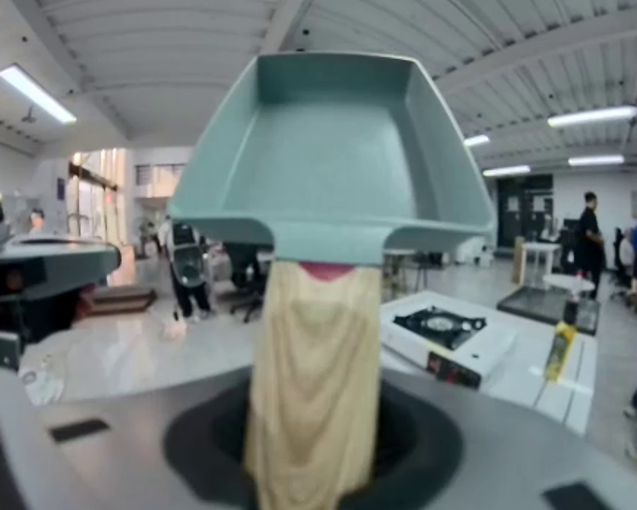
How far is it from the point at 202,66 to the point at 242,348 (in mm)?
3019

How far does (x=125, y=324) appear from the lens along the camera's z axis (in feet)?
7.752

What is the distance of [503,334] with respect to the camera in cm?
48.2

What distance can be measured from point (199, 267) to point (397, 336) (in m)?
2.358

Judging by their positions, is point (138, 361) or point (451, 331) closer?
point (451, 331)

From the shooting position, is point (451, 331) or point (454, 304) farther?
point (454, 304)

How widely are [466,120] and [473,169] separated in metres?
4.429

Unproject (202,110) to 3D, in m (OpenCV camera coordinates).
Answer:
(-1.707, -2.129, 2.689)

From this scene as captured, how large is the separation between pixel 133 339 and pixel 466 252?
23.198 ft

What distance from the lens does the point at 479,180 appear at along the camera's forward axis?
11.6cm

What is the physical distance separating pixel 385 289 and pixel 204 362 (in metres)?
3.061

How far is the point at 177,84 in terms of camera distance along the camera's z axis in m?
1.956

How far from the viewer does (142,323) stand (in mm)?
2456

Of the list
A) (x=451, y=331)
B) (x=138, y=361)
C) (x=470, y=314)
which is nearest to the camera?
(x=451, y=331)

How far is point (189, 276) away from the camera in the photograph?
2.263 metres

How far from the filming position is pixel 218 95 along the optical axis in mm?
2397

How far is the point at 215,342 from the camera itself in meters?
2.180

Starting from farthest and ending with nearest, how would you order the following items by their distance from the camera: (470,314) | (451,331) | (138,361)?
(138,361) → (470,314) → (451,331)

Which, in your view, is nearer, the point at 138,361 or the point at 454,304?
the point at 454,304

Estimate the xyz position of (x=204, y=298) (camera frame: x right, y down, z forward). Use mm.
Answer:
(-1495, 569, 2675)

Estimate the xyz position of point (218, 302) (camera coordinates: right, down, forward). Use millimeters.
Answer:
(-1570, 754, 3269)

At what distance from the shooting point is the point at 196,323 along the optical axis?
259.0cm

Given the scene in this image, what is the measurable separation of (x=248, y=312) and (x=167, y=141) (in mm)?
3573
